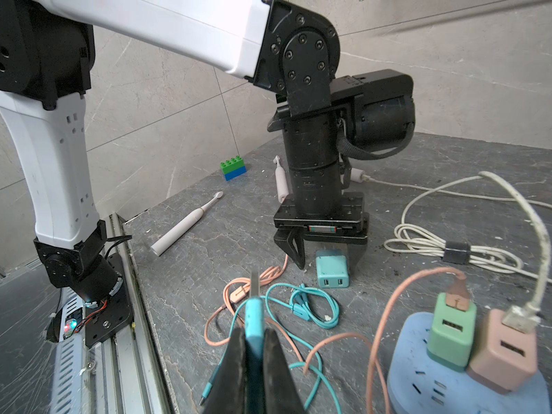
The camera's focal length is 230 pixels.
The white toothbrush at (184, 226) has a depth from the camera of 19.3 in.
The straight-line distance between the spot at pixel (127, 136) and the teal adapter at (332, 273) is 24.5 in.
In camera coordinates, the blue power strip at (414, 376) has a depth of 8.5 in.
